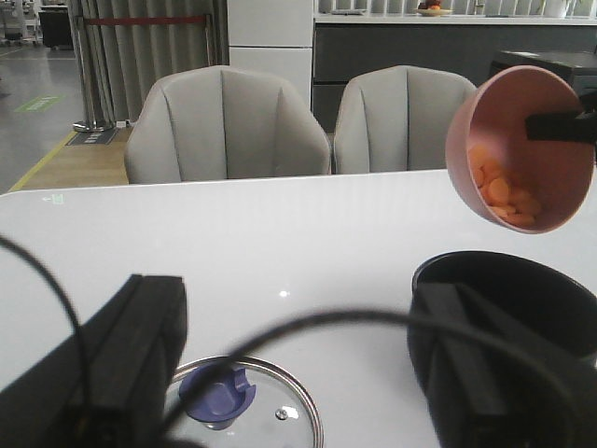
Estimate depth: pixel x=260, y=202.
About 816 millimeters.
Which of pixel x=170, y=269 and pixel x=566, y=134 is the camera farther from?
Pixel x=170, y=269 is deeper.
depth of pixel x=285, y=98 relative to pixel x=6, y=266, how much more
It's 507 millimeters farther away.
